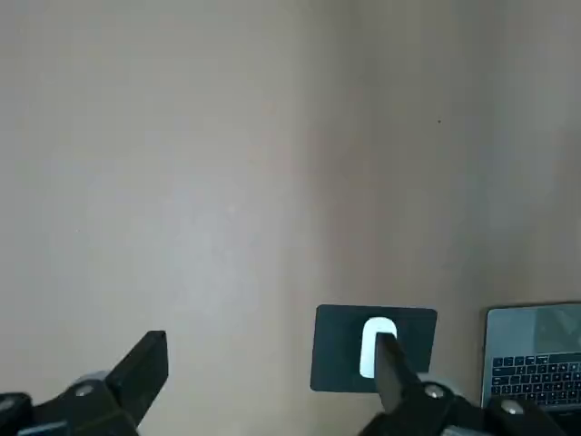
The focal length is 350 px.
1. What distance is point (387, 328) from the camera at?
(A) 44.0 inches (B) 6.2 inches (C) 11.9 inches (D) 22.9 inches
D
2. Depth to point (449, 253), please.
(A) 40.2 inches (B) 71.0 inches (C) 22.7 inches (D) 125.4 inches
C
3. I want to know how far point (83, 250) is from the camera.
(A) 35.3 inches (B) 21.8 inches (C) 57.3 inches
B
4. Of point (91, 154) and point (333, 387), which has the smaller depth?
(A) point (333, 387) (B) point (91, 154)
B
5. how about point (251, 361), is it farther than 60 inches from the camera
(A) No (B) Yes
A
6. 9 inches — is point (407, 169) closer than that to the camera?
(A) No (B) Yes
A
